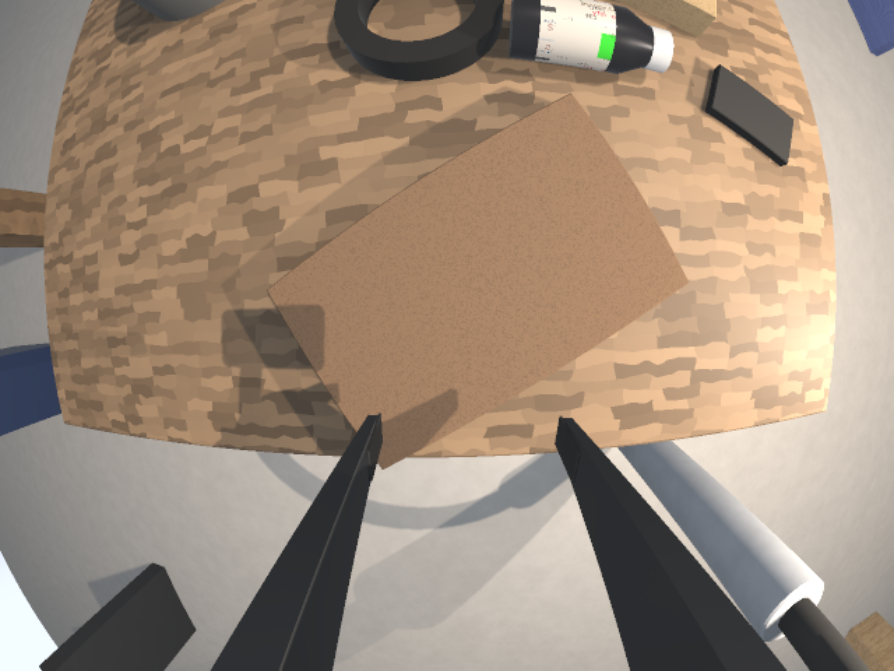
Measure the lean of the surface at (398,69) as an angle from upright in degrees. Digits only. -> 1
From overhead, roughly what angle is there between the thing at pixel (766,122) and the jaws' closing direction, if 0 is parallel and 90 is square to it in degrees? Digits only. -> 21
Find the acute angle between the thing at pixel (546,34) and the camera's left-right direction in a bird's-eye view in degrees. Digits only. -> 5
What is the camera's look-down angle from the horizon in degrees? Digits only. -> 81
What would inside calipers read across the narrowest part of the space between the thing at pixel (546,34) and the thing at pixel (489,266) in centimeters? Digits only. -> 2.2
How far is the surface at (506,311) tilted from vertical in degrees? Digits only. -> 90
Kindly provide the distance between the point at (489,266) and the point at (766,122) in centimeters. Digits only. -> 23.3
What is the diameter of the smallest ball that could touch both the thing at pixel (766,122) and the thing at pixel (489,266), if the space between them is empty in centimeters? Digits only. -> 9.3
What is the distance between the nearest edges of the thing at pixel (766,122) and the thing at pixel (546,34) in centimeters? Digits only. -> 4.2
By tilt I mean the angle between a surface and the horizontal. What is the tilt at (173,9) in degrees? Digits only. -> 88
